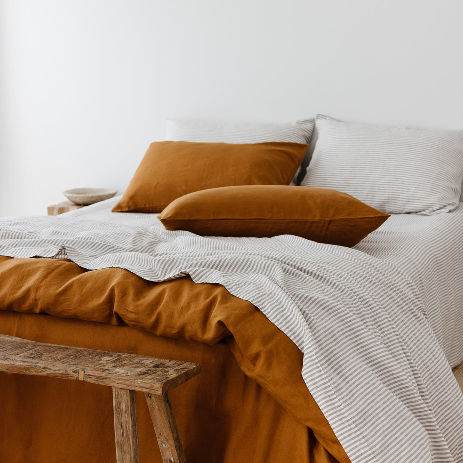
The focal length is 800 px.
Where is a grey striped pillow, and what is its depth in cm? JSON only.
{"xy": [239, 132], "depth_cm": 328.2}
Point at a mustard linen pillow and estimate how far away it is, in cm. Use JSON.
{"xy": [274, 213], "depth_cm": 244.0}
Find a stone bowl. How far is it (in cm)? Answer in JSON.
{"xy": [88, 195], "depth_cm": 349.7}
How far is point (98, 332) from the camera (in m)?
2.103
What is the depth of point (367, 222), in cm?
240.9
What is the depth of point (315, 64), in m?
3.291
